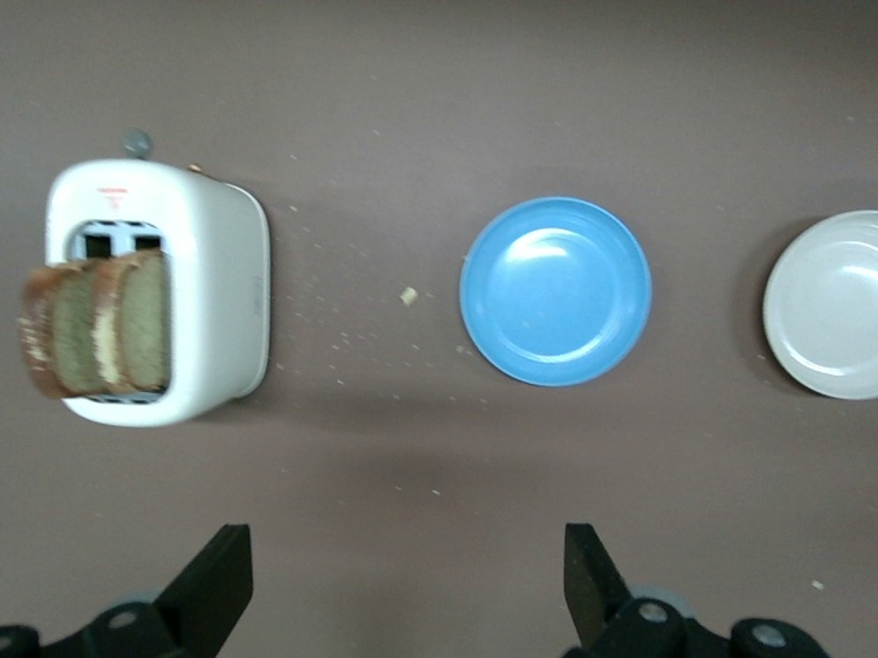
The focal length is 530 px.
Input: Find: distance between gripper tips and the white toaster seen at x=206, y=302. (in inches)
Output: around 13.7 in
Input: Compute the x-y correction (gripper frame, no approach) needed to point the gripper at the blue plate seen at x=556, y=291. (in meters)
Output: right: 0.131 m / up: 0.073 m
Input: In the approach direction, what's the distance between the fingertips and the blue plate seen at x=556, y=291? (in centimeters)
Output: around 41.5 cm
